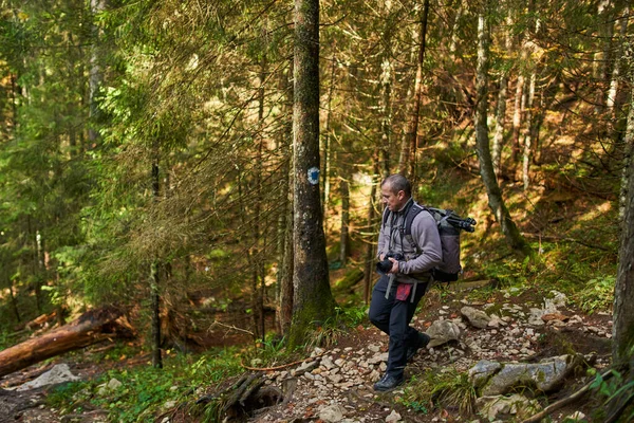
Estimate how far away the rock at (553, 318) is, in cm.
592.2
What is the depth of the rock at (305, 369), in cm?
565.6
